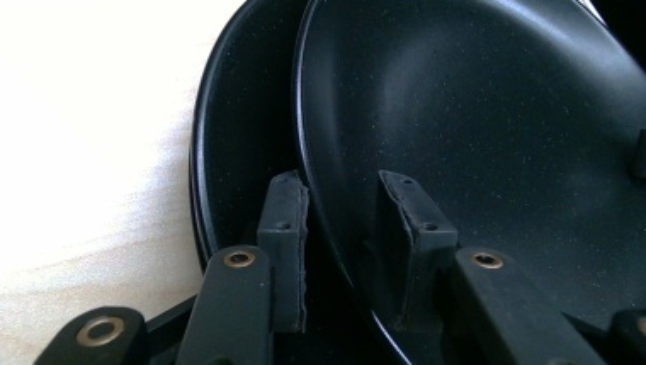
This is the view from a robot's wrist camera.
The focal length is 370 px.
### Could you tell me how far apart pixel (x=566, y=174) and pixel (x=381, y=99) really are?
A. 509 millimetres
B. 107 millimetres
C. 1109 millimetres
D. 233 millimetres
B

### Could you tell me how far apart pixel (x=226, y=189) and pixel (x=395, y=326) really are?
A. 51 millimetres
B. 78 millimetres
A

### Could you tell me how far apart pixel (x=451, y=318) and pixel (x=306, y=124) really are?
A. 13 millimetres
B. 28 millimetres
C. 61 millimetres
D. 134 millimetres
C

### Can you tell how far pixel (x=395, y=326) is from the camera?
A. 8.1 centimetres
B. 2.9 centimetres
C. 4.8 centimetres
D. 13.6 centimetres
A

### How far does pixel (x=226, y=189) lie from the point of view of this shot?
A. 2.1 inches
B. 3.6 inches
B

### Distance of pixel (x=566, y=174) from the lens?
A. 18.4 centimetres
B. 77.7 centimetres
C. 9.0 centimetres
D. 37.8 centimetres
A

